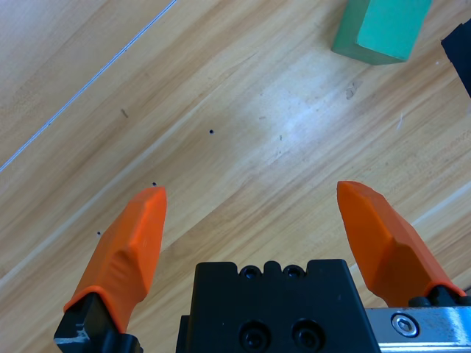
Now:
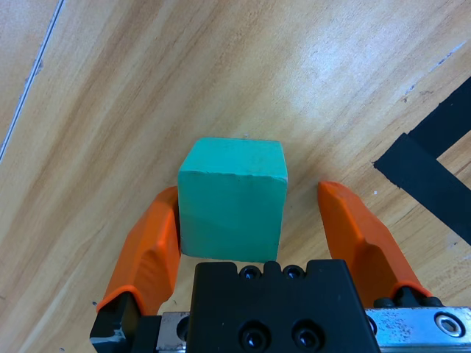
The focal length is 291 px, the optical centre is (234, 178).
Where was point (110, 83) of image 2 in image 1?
out of view
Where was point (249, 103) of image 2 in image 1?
out of view
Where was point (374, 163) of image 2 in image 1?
[441, 41]
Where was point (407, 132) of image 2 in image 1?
[463, 23]
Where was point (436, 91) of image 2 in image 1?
out of view
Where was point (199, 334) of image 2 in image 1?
on the gripper
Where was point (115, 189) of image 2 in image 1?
[278, 24]
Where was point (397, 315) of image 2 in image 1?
on the gripper
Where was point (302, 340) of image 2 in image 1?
on the gripper
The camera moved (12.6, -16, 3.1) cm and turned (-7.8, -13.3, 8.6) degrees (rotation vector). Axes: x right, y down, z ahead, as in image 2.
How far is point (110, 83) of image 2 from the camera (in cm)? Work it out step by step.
Same point in image 1: out of view, so can't triangulate
Depth by eye ≈ 13.5 cm
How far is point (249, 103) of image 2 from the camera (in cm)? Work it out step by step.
Same point in image 1: out of view, so can't triangulate
Depth by eye ≈ 13.3 cm
